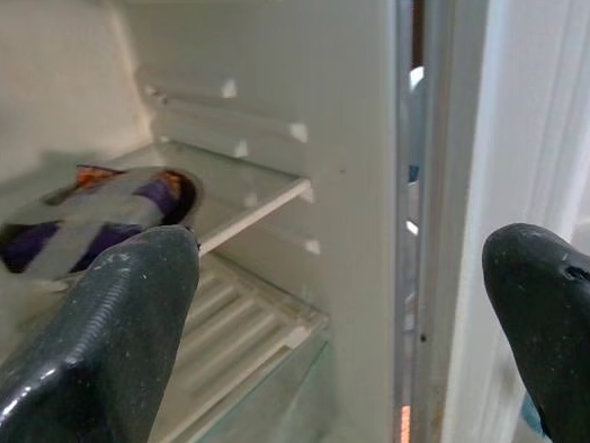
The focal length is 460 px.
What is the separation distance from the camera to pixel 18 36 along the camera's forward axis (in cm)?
45.6

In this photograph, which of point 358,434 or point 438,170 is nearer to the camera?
point 438,170

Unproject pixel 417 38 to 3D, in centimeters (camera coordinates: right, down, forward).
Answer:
(8.1, -12.1, 30.2)

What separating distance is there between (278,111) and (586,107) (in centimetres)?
24.8

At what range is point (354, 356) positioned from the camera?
53.6 cm

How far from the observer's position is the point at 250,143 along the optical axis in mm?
460

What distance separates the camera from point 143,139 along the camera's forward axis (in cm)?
57.6

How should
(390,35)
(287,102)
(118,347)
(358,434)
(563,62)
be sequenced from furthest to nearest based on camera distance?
(358,434)
(287,102)
(390,35)
(563,62)
(118,347)

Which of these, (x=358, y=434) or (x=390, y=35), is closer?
(x=390, y=35)

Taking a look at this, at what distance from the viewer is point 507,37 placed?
0.867 ft

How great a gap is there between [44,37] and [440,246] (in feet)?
1.42

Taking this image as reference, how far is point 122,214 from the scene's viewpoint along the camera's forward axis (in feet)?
1.15

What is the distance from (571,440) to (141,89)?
55.3 cm

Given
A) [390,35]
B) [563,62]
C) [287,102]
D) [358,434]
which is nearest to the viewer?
[563,62]

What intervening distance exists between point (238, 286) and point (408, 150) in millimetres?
283

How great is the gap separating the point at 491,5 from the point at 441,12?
3.0cm

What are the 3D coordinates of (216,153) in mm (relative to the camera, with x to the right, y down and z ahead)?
(-85, -74, 507)

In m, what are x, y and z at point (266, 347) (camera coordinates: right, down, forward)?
(-0.030, 0.130, 0.479)

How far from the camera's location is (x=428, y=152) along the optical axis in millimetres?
340

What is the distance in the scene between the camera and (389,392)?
53.2 centimetres

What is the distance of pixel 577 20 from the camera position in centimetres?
22.1

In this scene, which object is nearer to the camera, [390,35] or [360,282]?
[390,35]

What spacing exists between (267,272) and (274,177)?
149 mm
